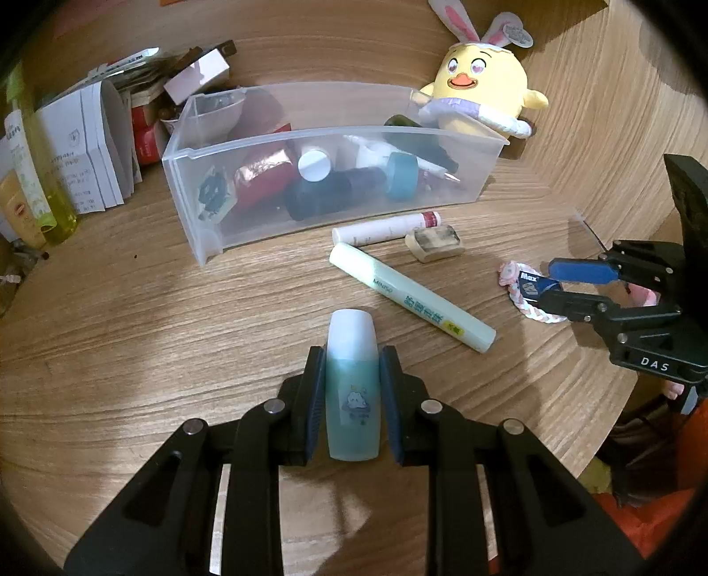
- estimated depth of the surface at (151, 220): 18.1 centimeters
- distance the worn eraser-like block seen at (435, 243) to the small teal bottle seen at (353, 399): 12.3 centimeters
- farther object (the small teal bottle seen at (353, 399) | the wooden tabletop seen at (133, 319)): the wooden tabletop
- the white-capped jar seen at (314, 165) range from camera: 14.6 centimeters
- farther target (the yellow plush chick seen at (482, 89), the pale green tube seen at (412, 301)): the yellow plush chick
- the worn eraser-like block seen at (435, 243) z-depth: 18.3 centimeters
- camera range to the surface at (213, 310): 14.1 centimeters
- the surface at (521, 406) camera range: 12.4 centimeters
